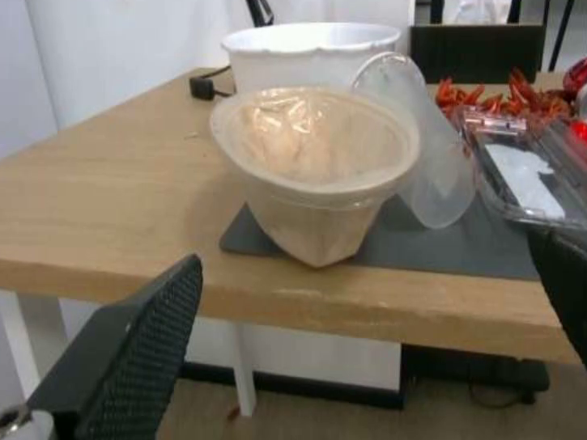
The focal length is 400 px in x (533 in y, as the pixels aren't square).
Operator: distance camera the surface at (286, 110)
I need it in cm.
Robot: 36.6 cm
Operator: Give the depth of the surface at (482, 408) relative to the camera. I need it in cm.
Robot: 106.0 cm
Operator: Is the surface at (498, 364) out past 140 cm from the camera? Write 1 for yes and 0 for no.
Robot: 0
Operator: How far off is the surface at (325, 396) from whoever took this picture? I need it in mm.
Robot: 1133 mm
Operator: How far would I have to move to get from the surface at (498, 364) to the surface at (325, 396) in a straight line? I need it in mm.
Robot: 504 mm
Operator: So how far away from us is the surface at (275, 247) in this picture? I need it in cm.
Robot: 29.3 cm
